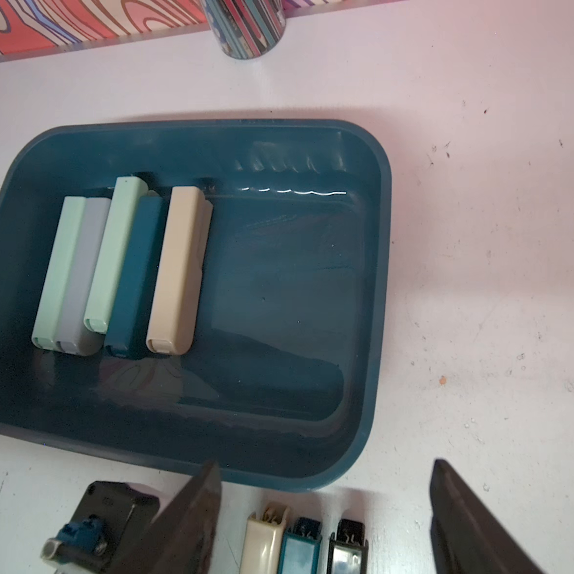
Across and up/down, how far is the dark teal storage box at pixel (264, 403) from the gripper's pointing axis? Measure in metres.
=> You'd move 0.059 metres left and 0.120 metres down.
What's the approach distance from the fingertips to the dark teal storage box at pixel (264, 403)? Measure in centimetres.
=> Close to 15.1 centimetres.
